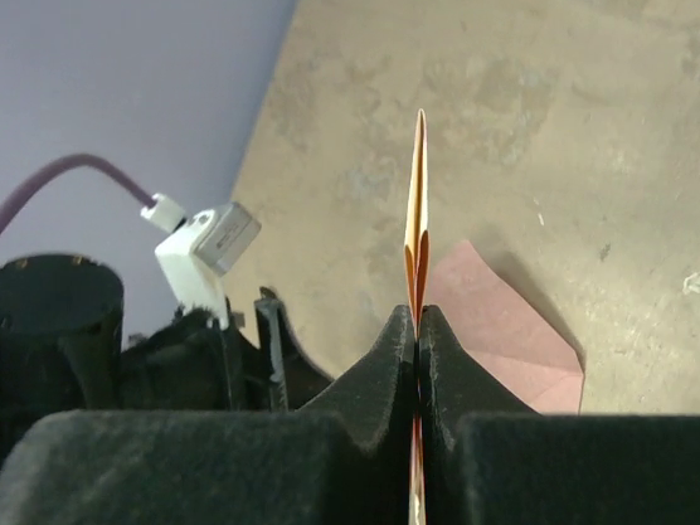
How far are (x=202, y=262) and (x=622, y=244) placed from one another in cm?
25.5

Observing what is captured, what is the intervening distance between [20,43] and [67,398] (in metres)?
0.447

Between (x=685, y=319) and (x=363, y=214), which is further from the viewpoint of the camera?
(x=363, y=214)

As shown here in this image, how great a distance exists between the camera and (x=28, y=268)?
26.4cm

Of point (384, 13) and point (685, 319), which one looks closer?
point (685, 319)

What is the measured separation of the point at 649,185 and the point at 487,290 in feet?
0.430

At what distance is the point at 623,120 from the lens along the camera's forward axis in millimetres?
334

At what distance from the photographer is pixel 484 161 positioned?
415 millimetres

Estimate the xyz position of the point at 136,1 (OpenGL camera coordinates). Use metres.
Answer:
(-0.225, 0.278, -0.611)

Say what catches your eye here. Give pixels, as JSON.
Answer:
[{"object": "thin orange letter", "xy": [418, 189]}]

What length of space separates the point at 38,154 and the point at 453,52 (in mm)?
440

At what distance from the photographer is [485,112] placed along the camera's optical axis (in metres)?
0.421

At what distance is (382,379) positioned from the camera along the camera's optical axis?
106 millimetres

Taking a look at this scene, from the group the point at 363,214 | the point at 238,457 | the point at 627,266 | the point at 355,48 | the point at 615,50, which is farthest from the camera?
the point at 355,48

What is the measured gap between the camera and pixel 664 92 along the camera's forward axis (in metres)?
0.317

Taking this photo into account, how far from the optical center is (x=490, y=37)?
430 mm

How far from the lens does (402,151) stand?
484mm

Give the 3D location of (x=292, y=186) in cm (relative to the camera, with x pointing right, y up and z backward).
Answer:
(-5.9, 8.1, -60.2)
